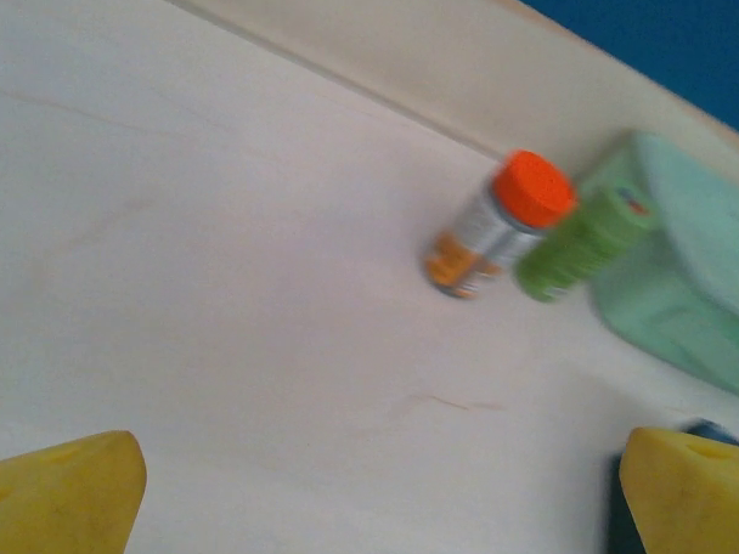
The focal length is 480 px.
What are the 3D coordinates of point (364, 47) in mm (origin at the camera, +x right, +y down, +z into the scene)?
(-5, -222, 461)

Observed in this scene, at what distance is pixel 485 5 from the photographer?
421mm

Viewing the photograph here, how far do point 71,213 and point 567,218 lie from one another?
0.334 meters

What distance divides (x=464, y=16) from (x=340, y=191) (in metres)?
0.207

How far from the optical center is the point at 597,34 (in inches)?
17.15

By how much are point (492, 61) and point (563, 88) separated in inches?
3.06

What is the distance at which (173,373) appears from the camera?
248 millimetres

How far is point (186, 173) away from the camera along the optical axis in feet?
1.068

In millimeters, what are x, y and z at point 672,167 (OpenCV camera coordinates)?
(295, -107, 457)

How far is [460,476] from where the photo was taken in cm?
28.4

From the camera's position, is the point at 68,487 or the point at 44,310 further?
the point at 44,310

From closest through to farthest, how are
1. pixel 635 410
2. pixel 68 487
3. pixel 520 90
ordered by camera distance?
pixel 68 487 → pixel 635 410 → pixel 520 90

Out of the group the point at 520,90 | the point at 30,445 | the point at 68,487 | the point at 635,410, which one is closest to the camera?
the point at 68,487

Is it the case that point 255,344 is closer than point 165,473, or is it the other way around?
point 165,473

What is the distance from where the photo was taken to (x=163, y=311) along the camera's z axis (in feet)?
0.868

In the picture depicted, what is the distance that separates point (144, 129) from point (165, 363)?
0.580 feet

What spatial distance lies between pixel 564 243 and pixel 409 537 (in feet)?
0.770

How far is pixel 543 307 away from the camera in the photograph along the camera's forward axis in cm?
40.5

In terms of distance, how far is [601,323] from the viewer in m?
0.425

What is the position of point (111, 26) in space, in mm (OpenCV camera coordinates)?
(-204, -198, 376)

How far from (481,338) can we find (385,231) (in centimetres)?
11.0

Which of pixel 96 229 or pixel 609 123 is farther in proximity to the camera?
pixel 609 123

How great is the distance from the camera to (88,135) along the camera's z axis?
30.9 cm
